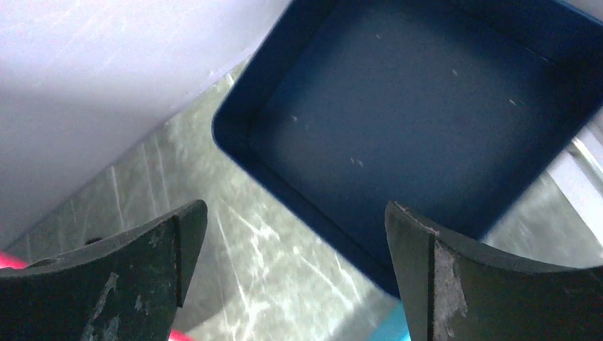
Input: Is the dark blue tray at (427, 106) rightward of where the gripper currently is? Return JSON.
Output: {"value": true}
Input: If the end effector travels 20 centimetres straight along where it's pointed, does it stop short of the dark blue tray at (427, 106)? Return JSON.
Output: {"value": false}
